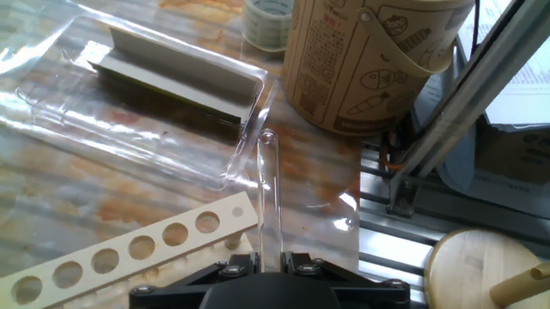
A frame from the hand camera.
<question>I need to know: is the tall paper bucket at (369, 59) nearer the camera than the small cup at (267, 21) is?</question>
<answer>Yes</answer>
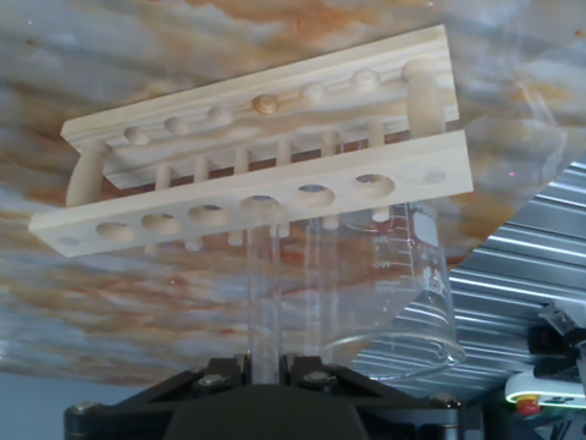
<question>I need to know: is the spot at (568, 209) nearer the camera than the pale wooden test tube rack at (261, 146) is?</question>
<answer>No</answer>
